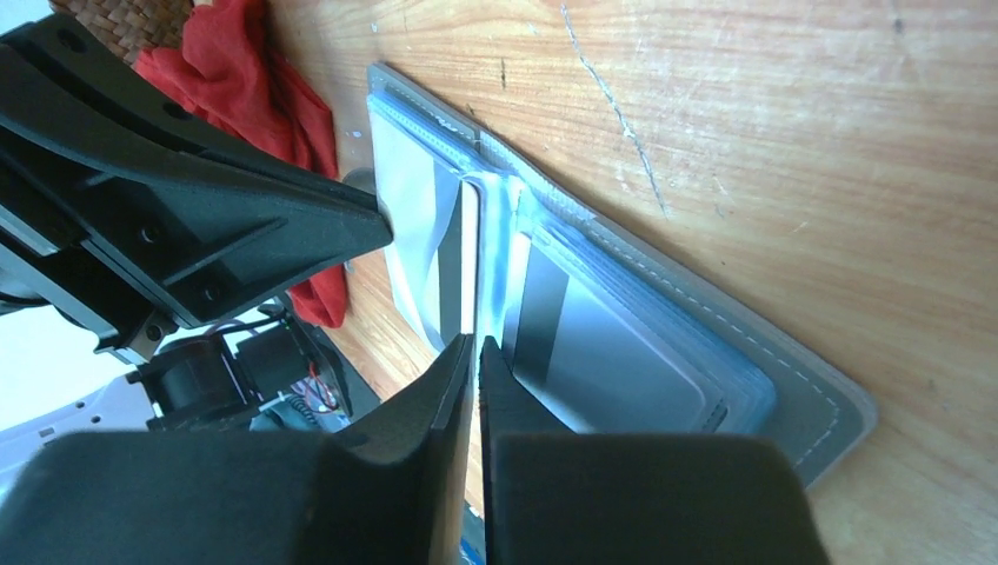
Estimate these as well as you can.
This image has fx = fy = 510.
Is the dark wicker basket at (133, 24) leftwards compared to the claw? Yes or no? Yes
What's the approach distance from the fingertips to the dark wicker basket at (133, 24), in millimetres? 266
